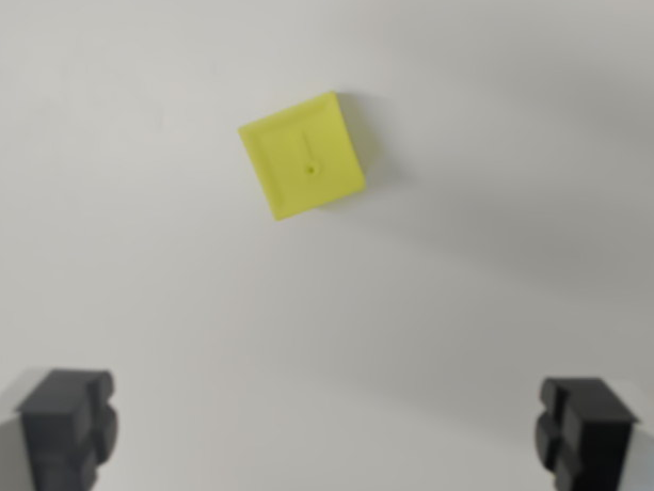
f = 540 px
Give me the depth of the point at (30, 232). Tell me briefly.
The depth of the point at (30, 232) is 0.357m.
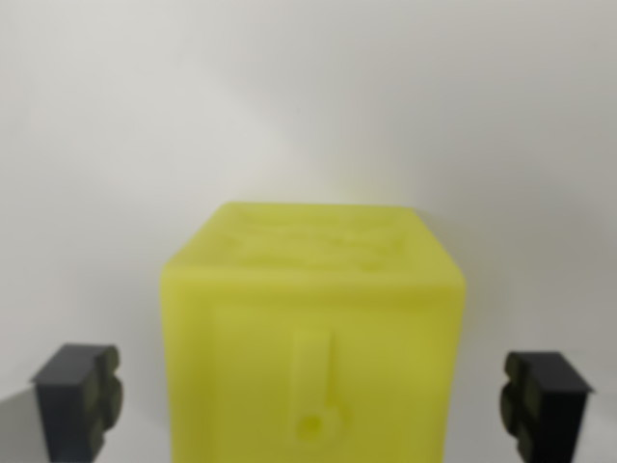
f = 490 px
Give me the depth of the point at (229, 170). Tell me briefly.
The depth of the point at (229, 170) is 0.136m.
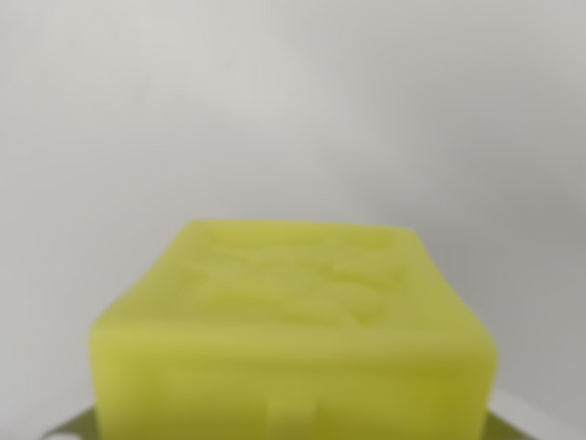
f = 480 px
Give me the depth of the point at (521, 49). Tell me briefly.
The depth of the point at (521, 49) is 0.234m.
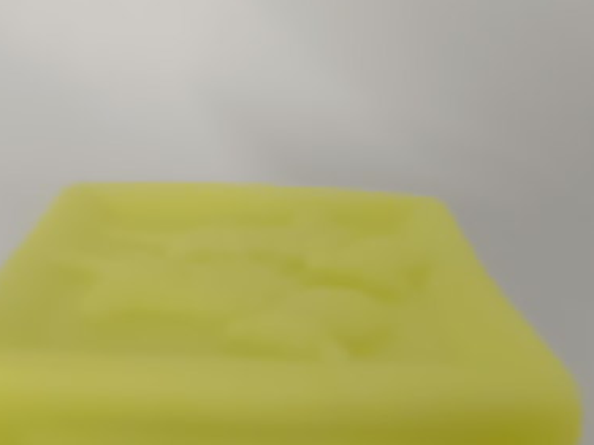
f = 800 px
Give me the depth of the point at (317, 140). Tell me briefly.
The depth of the point at (317, 140) is 0.184m.
